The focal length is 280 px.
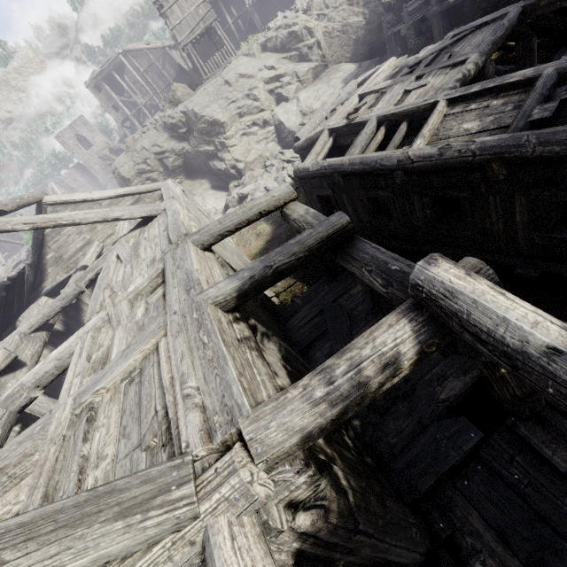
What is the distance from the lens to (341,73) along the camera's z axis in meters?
20.2

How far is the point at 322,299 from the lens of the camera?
22.8ft

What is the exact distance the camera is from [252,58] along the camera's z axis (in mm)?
20484

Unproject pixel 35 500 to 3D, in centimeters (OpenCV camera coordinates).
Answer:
(-262, 229, 300)

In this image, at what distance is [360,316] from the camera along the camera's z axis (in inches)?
239

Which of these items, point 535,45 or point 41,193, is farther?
point 41,193

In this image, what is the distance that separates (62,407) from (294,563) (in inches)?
148

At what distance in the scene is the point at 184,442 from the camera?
2.38 metres

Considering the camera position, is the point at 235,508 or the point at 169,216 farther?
the point at 169,216

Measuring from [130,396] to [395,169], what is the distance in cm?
742

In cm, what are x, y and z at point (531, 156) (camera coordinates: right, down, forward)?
(432, -222, 495)

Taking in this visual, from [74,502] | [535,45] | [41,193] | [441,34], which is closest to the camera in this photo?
[74,502]

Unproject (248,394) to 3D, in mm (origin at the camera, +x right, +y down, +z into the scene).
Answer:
(-306, 972, 2479)

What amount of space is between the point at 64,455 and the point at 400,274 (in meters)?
4.58

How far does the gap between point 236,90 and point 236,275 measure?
20.3 meters

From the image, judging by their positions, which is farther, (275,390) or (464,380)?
(464,380)

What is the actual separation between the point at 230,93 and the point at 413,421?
22.0 metres

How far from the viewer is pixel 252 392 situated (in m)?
2.58

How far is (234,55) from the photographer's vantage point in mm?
24422

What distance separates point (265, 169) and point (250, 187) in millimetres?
2743

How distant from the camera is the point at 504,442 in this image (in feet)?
11.9

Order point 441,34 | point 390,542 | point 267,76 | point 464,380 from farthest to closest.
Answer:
point 267,76
point 441,34
point 464,380
point 390,542

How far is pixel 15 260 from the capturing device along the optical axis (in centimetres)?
2998
